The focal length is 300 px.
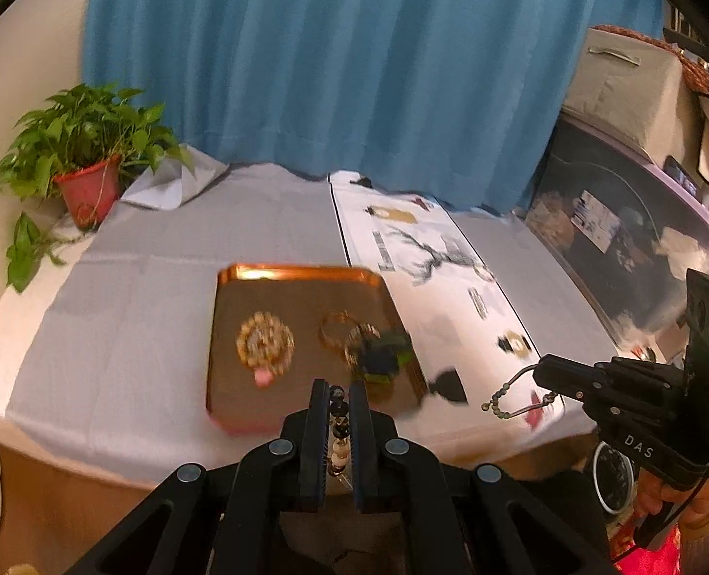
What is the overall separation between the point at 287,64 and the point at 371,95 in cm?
21.6

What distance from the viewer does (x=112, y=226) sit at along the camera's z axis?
17.48 inches

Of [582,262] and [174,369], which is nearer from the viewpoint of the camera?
[174,369]

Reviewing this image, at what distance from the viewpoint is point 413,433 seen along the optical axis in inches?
11.89

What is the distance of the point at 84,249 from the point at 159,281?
0.224 meters

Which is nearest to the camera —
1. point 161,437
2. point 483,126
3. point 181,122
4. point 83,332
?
point 161,437

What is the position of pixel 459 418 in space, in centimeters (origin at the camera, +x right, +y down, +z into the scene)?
(13.1, 15.9, 32.8)

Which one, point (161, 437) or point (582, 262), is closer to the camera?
point (161, 437)

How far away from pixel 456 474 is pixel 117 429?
0.328 meters

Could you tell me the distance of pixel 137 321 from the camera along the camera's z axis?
1.046 ft

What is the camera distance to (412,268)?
539mm

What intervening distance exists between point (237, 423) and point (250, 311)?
157 millimetres

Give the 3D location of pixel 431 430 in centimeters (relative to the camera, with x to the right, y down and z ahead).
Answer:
(9.0, 16.2, 31.0)

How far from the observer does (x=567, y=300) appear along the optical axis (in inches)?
24.24

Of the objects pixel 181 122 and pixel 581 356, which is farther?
pixel 181 122

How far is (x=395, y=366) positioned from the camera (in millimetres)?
349

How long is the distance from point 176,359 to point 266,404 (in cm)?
12.3

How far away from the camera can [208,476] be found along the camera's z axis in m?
0.058

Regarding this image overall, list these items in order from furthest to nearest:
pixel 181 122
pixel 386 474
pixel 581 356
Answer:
pixel 181 122
pixel 581 356
pixel 386 474

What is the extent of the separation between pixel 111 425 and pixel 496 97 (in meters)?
0.931

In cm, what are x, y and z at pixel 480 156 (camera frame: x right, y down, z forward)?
(32.7, -34.4, 67.6)

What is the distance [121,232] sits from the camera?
439mm

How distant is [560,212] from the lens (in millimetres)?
745
